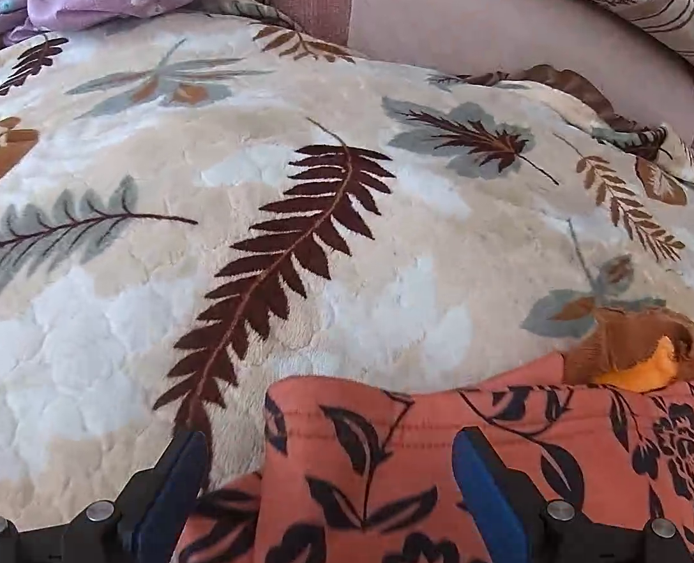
| depth reading for the spot at <189, 332> | 15.0 cm |
| the spot at <484, 143> range from camera | 29.9 cm |
| the spot at <281, 250>/the spot at <505, 209> farther from lens | The spot at <505, 209> |
| farthest of the spot at <470, 211> and the spot at <480, 14> | The spot at <480, 14> |
| the spot at <188, 546> range from camera | 9.2 cm |
| range the spot at <470, 211> to the spot at <480, 14> | 32.7 cm |
